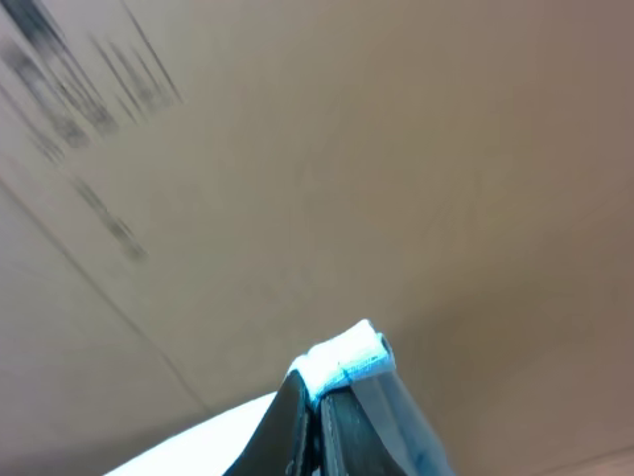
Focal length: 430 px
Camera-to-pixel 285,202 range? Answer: Seen from the camera, pixel 285,202 lies at a depth of 33.3 cm.
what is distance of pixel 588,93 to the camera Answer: The photo places pixel 588,93 at a depth of 30.9 cm.
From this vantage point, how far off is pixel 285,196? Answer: The camera sees pixel 285,196 at a depth of 33.0 cm.
